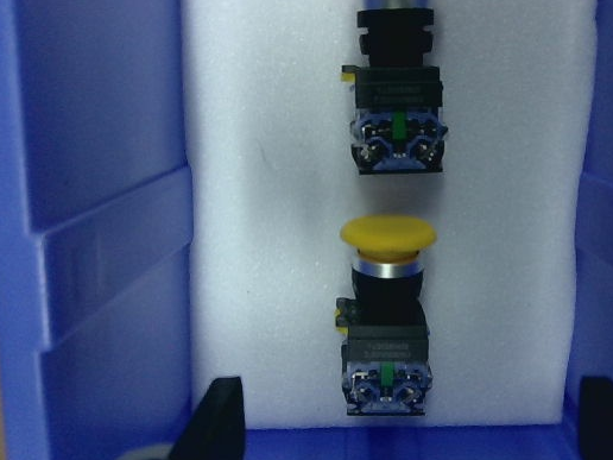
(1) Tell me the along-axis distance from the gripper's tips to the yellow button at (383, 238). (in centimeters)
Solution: 5 cm.
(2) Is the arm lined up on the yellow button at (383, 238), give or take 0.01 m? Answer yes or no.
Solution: No.
